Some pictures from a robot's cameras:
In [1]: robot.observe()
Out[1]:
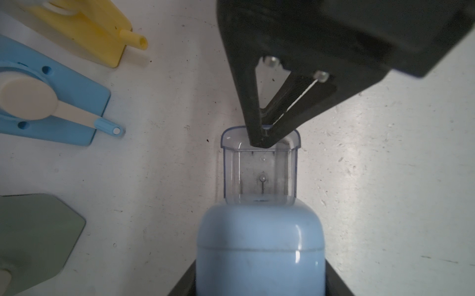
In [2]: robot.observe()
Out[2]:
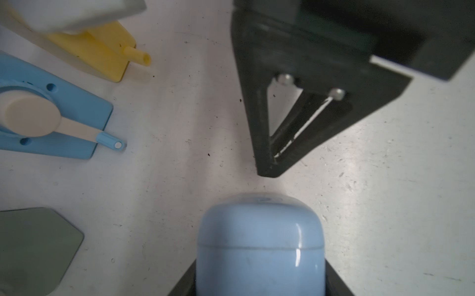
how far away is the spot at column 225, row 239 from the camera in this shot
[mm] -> 64 millimetres
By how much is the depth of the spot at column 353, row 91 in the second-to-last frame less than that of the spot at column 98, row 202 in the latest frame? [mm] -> 97 millimetres
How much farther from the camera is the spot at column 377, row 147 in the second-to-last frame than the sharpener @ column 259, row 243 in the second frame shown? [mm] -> 74 millimetres
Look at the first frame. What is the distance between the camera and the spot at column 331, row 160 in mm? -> 139 millimetres
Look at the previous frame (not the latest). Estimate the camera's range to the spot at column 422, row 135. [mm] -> 134 millimetres
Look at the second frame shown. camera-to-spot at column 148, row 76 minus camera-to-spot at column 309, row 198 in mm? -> 29 millimetres
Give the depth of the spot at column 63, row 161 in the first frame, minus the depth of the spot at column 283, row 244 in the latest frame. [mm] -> 106 millimetres
